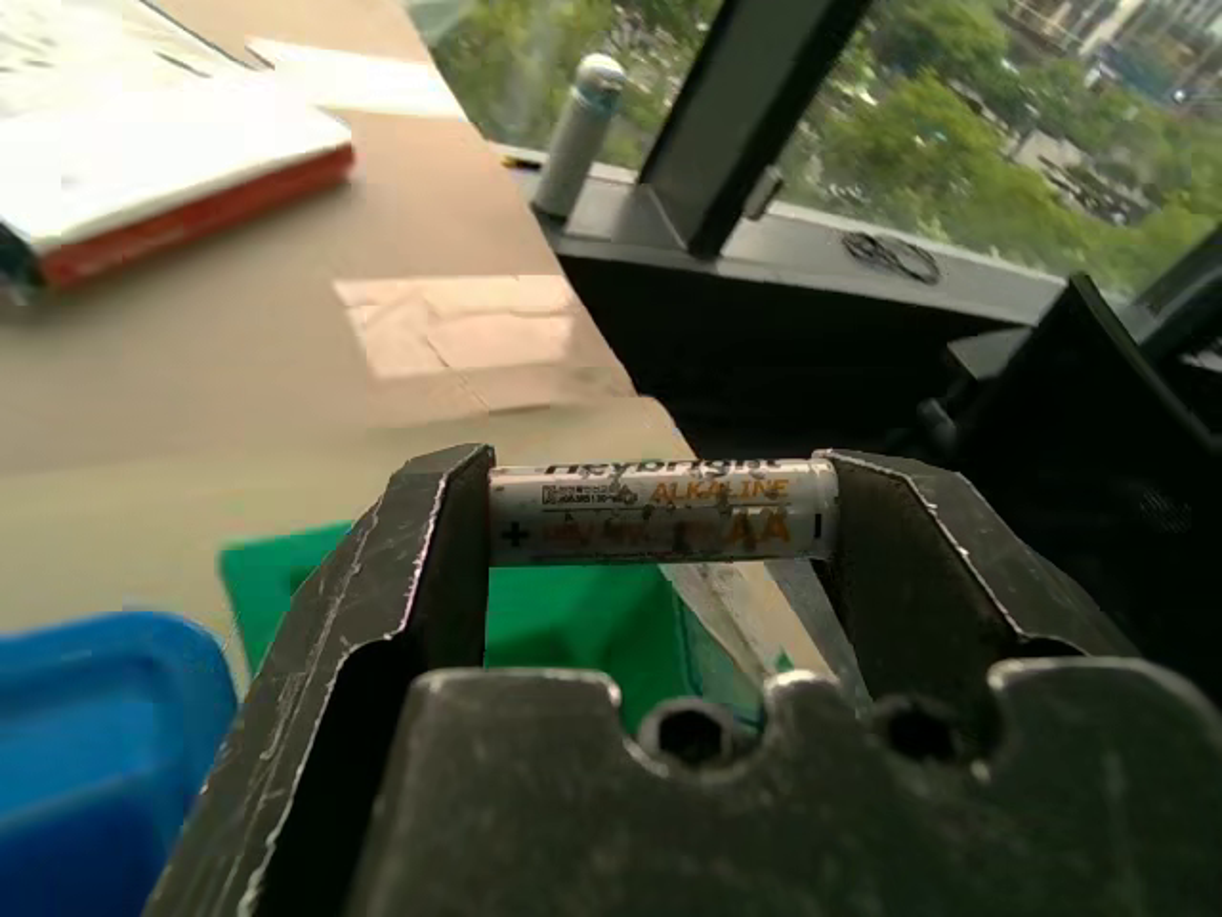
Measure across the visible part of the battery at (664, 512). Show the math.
True size: about 1.4 cm
Endpoints: (663, 460), (665, 562)
Size in the image = sqrt((665 - 663)^2 + (562 - 460)^2) = 102 px
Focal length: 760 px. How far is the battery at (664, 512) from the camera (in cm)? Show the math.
Distance from the camera = focal length * true size / size in the image = 760 * 1.4 / 102 = 10.4 cm
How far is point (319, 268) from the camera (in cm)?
30.8
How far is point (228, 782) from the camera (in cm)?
6.0
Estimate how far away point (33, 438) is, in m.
0.207
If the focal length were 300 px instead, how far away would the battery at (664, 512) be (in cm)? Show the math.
Distance from the camera = focal length * true size / size in the image = 300 * 1.4 / 102 = 4.1 cm
